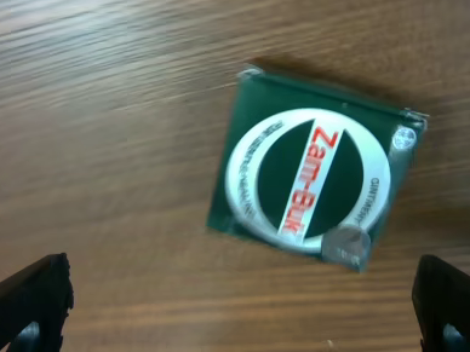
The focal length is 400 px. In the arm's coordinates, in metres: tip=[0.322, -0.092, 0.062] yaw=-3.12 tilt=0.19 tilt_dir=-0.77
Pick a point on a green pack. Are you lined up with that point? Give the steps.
Green pack: pixel (320, 148)
Spot straight below the gripper: (259, 188)
Gap right in the image ≈ 0.020 m
Gap up in the image ≈ 0.017 m
Image right, in the arm's axes = (cos(yaw), sin(yaw)) = (cos(-3.12), sin(-3.12)) = (-1.000, -0.022)
Image up, in the arm's axes = (-sin(yaw), cos(yaw)) = (0.022, -1.000)
Move = gap right * image right + gap up * image up = 0.020 * (-1.000, -0.022) + 0.017 * (0.022, -1.000) = (-0.020, -0.017) m
Target = tip + move = (0.322, -0.092) + (-0.020, -0.017) = (0.302, -0.109) m
Distance to move = sqrt((-0.020)^2 + (-0.017)^2) = 0.026 m
Lined up (within 0.02 m)? 0.026 >= 0.02, so no
